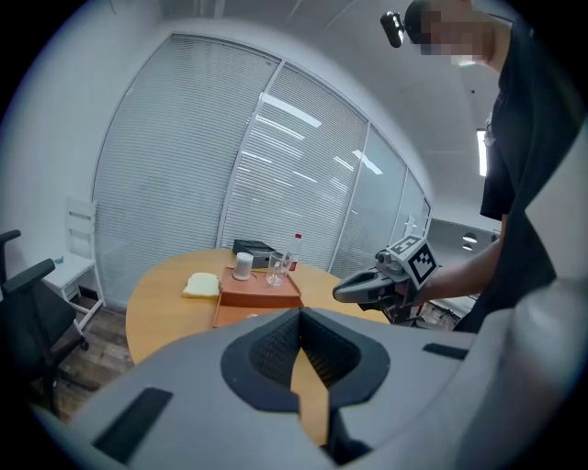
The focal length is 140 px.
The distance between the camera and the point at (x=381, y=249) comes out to 182.9 cm.
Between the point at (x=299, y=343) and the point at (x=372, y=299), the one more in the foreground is the point at (x=299, y=343).
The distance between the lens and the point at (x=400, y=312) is 20.5 cm.
